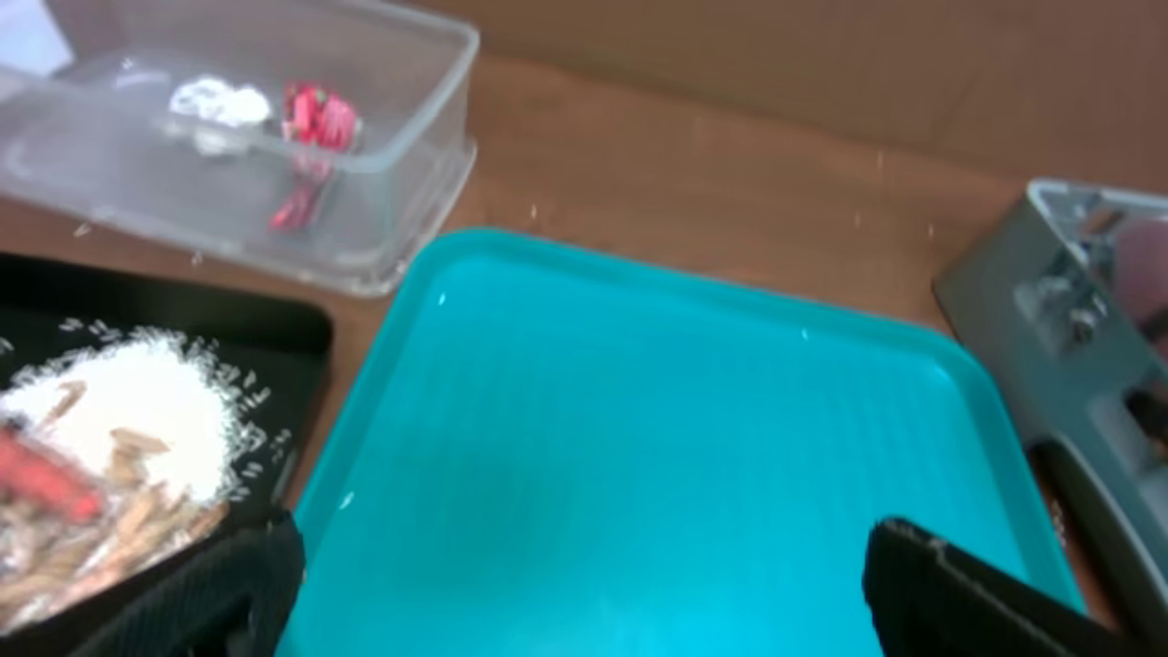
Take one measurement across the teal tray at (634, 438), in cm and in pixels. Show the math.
Physical size: about 41.7 cm
Edges: (329, 443), (1017, 443)
Size in pixels = 1017 - 329 = 688 px
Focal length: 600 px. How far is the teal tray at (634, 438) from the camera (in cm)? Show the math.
Depth = focal length * physical size / size in pixels = 600 * 41.7 / 688 = 36.4 cm
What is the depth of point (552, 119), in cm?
55.2
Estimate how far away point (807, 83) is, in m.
0.594
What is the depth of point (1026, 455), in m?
0.395
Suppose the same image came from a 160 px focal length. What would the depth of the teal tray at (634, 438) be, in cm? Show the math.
Depth = focal length * physical size / size in pixels = 160 * 41.7 / 688 = 9.7 cm
